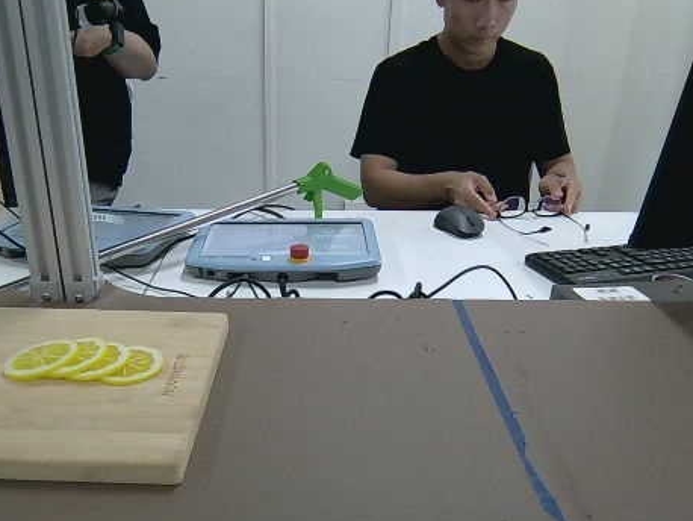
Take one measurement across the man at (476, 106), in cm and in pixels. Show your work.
Real size: about 45.5 cm
Opposite edges: (363, 106), (560, 106)
Size in pixels = 560 - 363 = 197 px
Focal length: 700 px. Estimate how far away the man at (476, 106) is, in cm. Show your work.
Depth = focal length * real size / size in pixels = 700 * 45.5 / 197 = 161.7 cm
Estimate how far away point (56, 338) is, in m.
0.605
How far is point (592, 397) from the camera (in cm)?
56.5
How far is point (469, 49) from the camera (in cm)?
156.4
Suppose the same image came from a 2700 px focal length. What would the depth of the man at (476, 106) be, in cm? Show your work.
Depth = focal length * real size / size in pixels = 2700 * 45.5 / 197 = 623.6 cm
